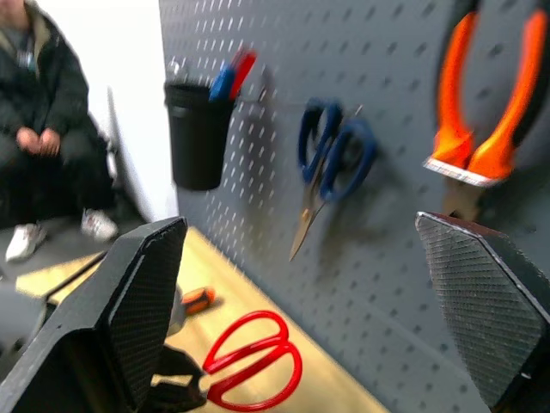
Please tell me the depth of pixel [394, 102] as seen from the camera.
26.9 cm.
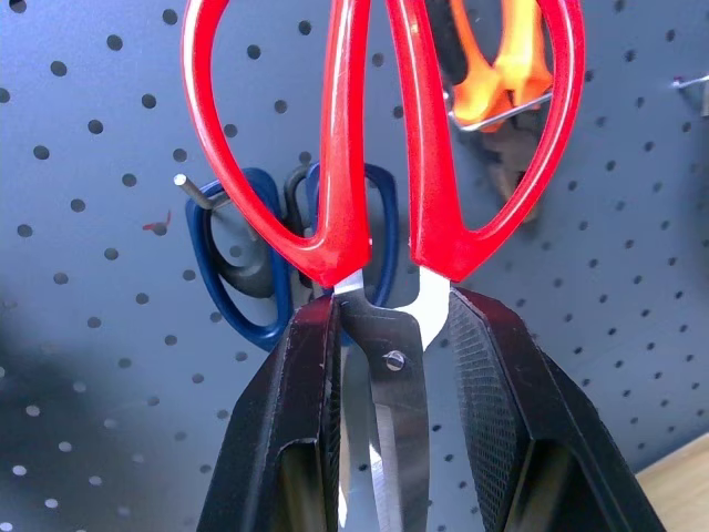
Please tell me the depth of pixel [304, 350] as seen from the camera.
7.7 cm.
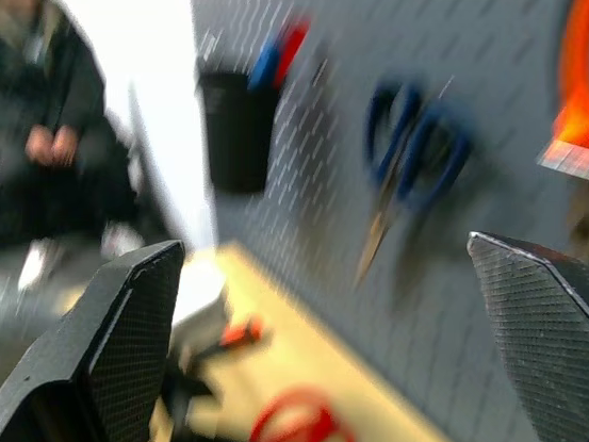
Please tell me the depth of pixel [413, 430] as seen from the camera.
37.1 cm.
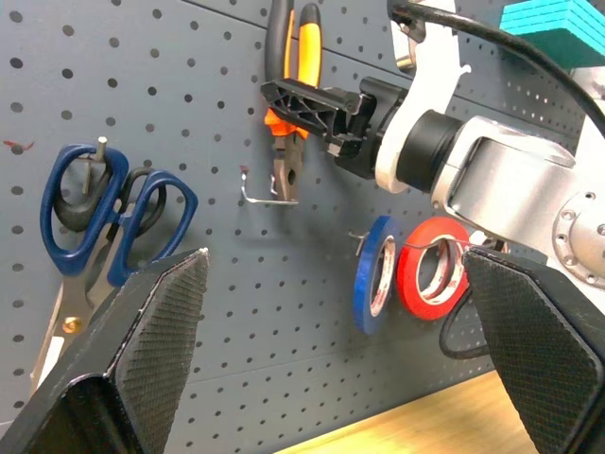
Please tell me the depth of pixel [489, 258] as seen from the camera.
9.5 cm.
